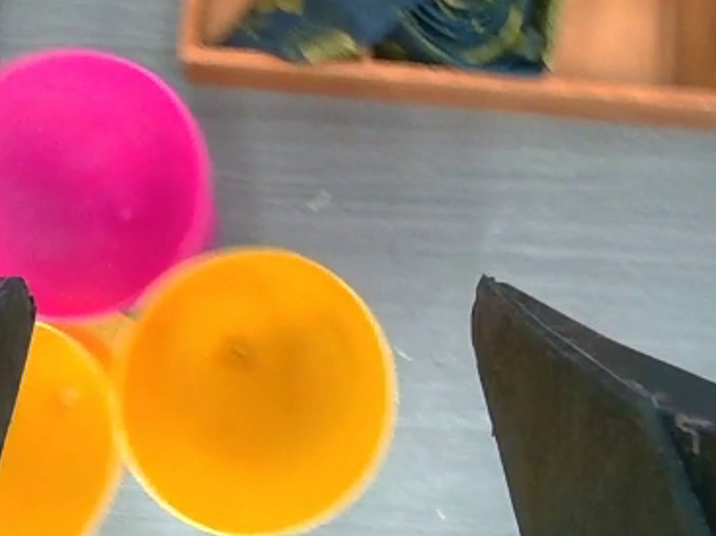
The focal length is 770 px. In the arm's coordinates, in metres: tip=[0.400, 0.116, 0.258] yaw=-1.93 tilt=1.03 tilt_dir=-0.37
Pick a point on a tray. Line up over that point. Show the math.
Tray: at (525, 90)
Spot straight below the gripper: (248, 307)
Offset right in the image ≈ 0.129 m
Offset up in the image ≈ 0.101 m
Image right, in the arm's axes = (cos(yaw), sin(yaw)) = (cos(-1.93), sin(-1.93)) = (-0.352, -0.936)
Image up, in the arm's axes = (-sin(yaw), cos(yaw)) = (0.936, -0.352)
Move = offset right * image right + offset up * image up = 0.129 * (-0.352, -0.936) + 0.101 * (0.936, -0.352) = (0.049, -0.156) m
New position = tip + move = (0.400, 0.116) + (0.049, -0.156) = (0.449, -0.040) m
Length of the move = sqrt(0.049^2 + (-0.156)^2) = 0.164 m
Lined up already (within 0.02 m)? 0.164 >= 0.02, so no
